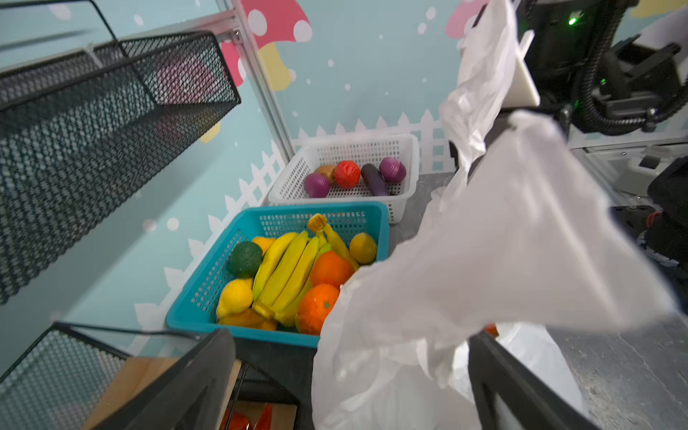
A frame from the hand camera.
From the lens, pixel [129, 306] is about 35.3 cm away.
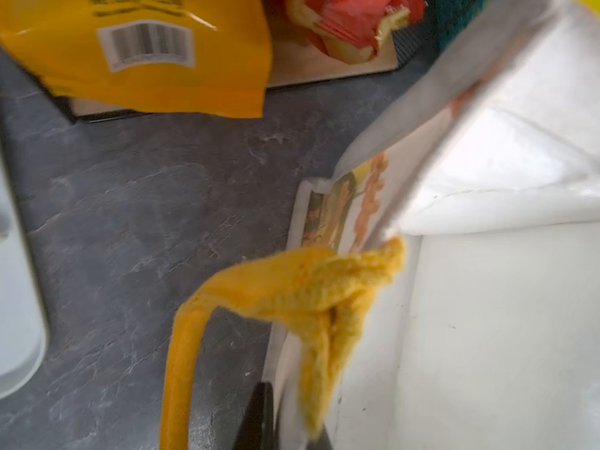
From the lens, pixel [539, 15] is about 5.4 cm away.
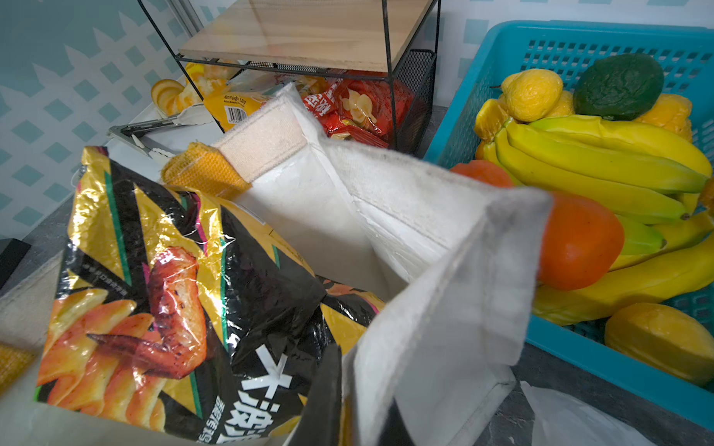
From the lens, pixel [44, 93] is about 46.8 cm away.
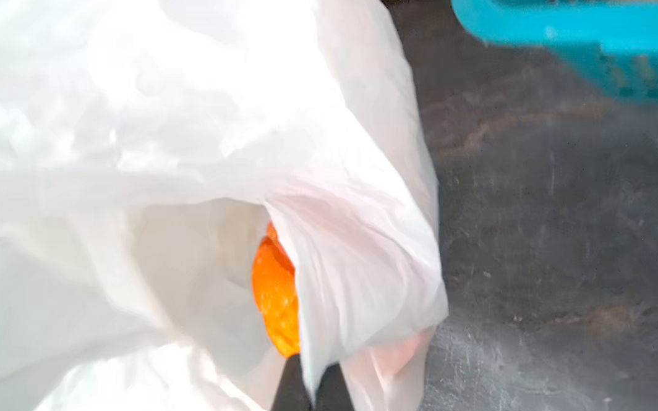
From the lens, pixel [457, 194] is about 25.7 cm away.
